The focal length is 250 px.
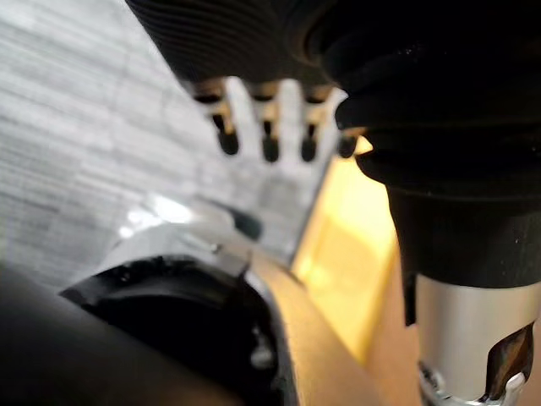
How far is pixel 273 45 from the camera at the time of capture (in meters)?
0.078

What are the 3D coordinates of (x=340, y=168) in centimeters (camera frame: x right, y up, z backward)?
(11.6, 7.9, -47.8)

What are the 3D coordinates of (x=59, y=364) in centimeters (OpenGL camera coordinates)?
(-5.6, -3.9, -6.5)

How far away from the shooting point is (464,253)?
55 millimetres

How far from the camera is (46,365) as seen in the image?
0.063m

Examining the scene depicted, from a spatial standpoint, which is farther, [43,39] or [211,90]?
[43,39]

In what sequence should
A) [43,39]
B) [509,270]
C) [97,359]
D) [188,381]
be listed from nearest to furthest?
[509,270] → [97,359] → [188,381] → [43,39]

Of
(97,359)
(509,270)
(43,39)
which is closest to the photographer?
(509,270)

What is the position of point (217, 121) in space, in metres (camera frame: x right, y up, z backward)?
(-0.036, 0.053, -0.152)

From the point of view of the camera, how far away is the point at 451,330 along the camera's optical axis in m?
0.060

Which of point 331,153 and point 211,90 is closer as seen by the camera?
point 211,90

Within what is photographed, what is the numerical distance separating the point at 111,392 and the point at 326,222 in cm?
41.9

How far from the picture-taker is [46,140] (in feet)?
1.640

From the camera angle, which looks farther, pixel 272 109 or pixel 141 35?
pixel 141 35

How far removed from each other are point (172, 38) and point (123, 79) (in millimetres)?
578

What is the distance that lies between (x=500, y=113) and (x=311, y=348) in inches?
2.42

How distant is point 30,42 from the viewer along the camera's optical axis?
19.07 inches

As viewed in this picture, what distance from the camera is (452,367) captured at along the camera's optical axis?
6.2 centimetres

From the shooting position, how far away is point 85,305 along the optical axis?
4.72 inches

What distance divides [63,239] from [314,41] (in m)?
0.640

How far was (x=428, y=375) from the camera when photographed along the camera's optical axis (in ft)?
0.219

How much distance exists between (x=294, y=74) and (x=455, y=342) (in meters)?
0.100

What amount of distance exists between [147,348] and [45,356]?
0.042 metres
